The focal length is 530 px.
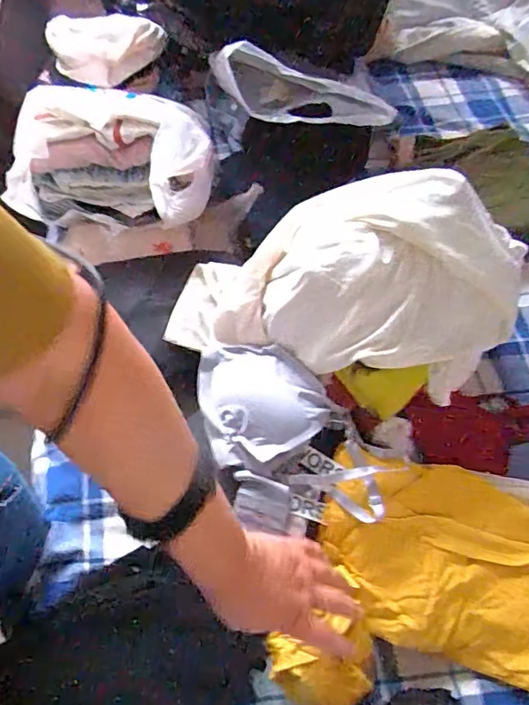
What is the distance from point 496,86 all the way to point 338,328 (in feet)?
2.487

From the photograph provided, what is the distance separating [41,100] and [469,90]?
804 mm

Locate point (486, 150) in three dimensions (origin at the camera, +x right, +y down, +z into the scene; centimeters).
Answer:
(36.6, -33.4, 87.3)

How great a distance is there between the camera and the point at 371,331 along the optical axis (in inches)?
21.69

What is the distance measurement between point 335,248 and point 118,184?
0.371 m

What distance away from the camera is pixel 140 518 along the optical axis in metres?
0.366

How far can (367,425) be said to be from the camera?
0.616 meters

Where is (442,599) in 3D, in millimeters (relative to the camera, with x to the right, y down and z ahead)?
(185, 257, 560)

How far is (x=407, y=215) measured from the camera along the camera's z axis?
53.6 cm

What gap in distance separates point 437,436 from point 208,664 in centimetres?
40.3

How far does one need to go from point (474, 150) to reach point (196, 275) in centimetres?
52.9

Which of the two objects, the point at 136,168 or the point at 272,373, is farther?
the point at 136,168

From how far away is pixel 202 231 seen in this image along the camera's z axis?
2.709 ft

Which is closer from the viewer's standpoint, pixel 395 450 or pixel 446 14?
pixel 395 450

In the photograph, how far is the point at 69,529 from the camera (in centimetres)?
61.2

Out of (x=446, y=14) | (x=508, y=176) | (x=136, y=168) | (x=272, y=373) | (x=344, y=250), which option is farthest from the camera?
(x=446, y=14)

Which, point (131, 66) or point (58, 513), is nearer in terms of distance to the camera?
point (58, 513)

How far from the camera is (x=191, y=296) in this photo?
677mm

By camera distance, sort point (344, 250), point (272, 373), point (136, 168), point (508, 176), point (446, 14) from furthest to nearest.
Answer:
point (446, 14) > point (508, 176) > point (136, 168) > point (272, 373) > point (344, 250)

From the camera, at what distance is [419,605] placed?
0.556 metres

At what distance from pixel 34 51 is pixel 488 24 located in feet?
3.221

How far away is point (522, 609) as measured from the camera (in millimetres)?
566

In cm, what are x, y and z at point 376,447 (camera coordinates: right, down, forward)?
(12.6, 10.7, 59.7)
